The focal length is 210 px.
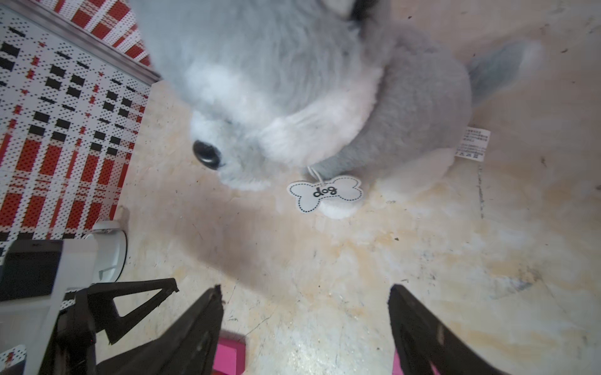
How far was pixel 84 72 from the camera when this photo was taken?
1.789 ft

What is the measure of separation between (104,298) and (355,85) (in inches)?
12.59

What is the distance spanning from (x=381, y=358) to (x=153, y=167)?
0.576 metres

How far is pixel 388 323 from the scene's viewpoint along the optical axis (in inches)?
7.62

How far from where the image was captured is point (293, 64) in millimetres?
74

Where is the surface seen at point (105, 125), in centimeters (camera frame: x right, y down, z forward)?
(-54.9, -15.5, 58.7)

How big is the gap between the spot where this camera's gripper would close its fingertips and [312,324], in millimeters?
163

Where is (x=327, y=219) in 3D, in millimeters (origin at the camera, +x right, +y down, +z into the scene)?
(31, 37, 247)

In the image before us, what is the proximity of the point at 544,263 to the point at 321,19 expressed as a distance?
0.216 metres

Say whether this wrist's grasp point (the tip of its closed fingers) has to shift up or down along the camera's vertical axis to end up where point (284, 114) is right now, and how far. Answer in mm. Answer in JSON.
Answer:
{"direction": "up", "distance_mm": 79}

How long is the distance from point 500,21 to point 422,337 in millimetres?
279

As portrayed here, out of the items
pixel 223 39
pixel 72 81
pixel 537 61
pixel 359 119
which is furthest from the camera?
pixel 72 81

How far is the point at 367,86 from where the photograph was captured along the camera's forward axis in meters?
0.091

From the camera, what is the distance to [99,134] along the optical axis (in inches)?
22.76

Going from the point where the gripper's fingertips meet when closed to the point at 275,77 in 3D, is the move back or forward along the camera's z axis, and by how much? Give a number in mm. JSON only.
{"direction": "back", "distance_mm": 18}

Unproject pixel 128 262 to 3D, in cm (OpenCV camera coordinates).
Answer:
(-38.9, 16.4, 47.3)

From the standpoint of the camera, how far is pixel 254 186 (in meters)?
0.134

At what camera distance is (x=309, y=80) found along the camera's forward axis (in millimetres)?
79

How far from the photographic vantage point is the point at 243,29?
69 mm

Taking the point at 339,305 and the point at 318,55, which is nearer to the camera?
the point at 318,55

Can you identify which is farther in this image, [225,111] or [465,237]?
[465,237]

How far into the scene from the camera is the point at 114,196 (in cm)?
61.1

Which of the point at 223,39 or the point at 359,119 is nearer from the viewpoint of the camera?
the point at 223,39

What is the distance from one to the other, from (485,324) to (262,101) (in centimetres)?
21.9

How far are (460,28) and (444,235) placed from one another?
0.200 metres

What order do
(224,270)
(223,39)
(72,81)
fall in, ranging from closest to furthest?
1. (223,39)
2. (224,270)
3. (72,81)

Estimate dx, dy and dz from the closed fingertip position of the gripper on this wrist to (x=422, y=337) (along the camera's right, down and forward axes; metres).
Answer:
(0.040, -0.003, -0.024)
